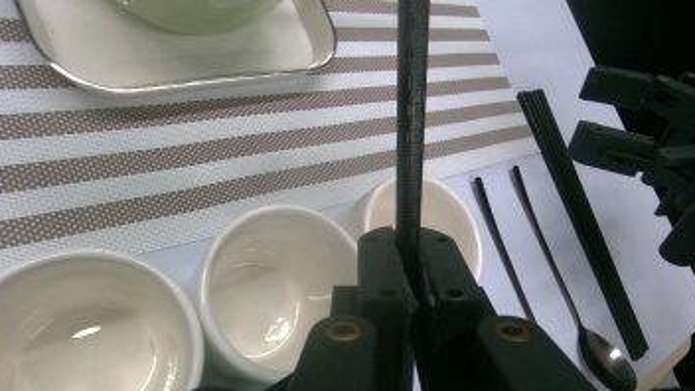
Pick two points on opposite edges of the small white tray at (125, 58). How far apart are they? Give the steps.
Real size ≈ 14.4 cm
Edges: (38, 48), (334, 48)
Size in pixels = 334 - 38 = 296 px
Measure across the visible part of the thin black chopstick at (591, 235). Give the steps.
Real size ≈ 24.0 cm
Edges: (529, 92), (642, 354)
Size in pixels = √((642 - 529)² + (354 - 92)²) = 285 px
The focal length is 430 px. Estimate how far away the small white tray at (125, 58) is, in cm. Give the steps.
Distance = focal length · real size / size in pixels = 430 · 14.4 / 296 = 20.9 cm
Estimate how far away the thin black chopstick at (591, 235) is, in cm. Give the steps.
Distance = focal length · real size / size in pixels = 430 · 24.0 / 285 = 36.2 cm
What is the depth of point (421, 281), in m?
0.091
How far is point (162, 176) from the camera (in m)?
0.202
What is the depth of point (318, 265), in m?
0.185
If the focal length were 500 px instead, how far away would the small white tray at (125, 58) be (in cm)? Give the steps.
Distance = focal length · real size / size in pixels = 500 · 14.4 / 296 = 24.3 cm
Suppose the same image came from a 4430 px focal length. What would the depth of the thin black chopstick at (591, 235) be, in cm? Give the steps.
Distance = focal length · real size / size in pixels = 4430 · 24.0 / 285 = 373.1 cm
